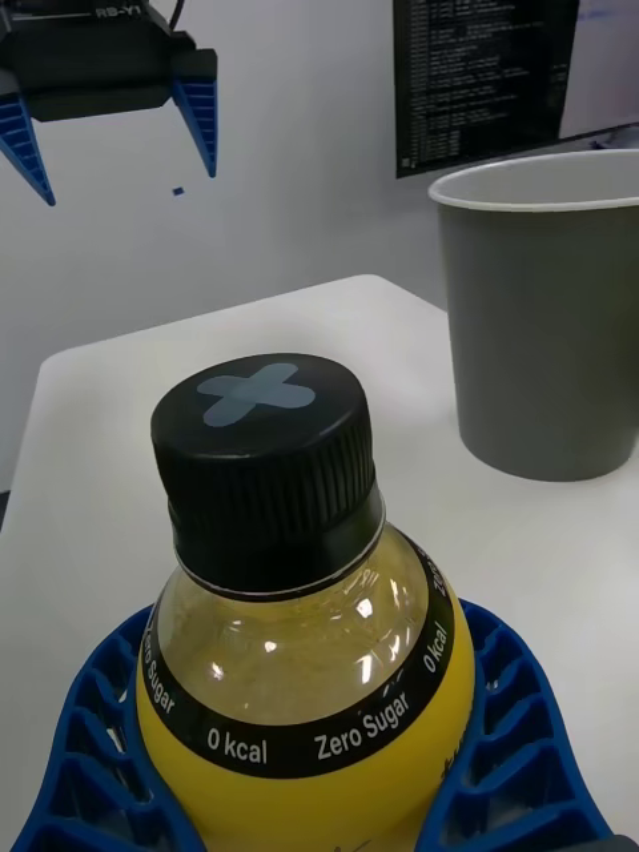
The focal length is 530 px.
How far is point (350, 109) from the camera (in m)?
1.639
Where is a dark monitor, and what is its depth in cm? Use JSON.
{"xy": [487, 80], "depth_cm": 142.9}
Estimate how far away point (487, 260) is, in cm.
36.0
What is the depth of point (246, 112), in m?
1.535
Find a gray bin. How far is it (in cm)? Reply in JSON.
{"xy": [545, 321], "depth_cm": 35.9}
